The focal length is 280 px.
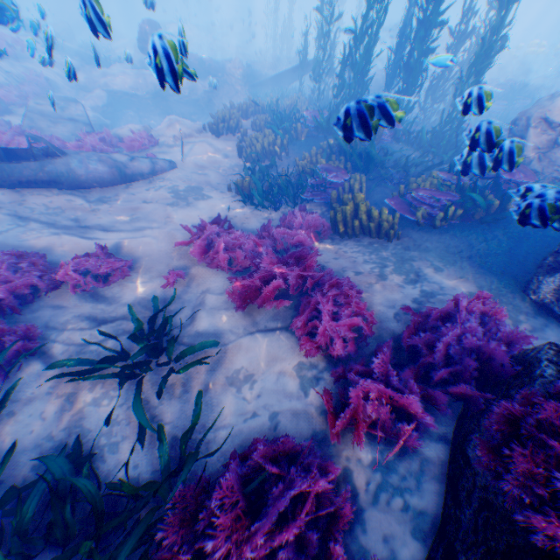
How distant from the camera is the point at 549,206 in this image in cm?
304

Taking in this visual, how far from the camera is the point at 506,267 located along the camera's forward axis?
4926mm

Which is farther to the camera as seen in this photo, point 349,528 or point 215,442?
point 215,442

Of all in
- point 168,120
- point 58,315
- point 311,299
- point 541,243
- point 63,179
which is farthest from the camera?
point 168,120

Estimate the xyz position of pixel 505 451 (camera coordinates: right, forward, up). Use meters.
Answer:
(1.45, 1.80, -1.10)

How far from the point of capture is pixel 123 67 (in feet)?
67.6

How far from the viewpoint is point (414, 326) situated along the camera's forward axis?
3.63m

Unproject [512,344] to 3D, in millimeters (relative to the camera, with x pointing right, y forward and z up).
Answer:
(2643, 3186, -732)

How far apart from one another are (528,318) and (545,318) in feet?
0.78

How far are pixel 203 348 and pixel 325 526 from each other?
2402 millimetres

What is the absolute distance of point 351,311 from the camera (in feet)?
13.1

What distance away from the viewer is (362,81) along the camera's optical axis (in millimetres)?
10273

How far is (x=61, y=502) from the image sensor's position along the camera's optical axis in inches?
99.1

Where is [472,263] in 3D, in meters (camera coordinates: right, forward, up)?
(3.48, 5.07, 0.29)

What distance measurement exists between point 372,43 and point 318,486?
12273mm

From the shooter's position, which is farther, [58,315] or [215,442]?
[58,315]

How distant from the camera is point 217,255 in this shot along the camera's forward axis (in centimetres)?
545

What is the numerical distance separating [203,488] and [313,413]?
1.36 m

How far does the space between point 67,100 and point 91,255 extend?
412 inches

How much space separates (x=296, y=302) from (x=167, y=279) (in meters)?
2.46

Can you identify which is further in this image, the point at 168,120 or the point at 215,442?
the point at 168,120

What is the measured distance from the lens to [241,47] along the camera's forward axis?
41094 millimetres

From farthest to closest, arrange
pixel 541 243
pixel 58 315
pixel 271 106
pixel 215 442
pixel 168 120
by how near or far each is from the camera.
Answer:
pixel 271 106
pixel 168 120
pixel 541 243
pixel 58 315
pixel 215 442
